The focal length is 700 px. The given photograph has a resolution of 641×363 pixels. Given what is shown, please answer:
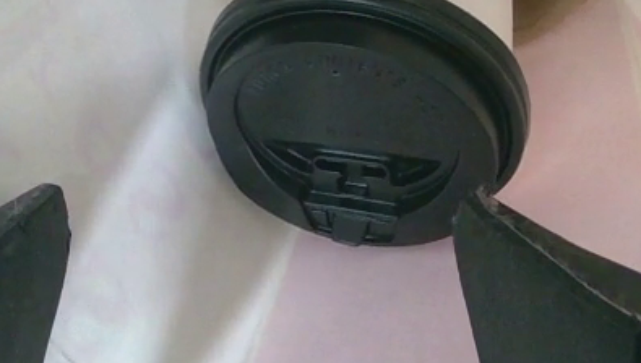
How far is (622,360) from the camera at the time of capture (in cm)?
8.4

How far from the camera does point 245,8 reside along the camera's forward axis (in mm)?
180

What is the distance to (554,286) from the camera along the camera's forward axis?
0.101 m

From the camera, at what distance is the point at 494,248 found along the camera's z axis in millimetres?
127

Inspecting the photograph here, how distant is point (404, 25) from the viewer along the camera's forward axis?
0.172m

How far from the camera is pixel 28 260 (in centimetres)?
12.2

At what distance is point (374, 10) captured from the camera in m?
0.171

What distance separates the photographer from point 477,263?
0.136 m

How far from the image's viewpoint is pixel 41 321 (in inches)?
5.18
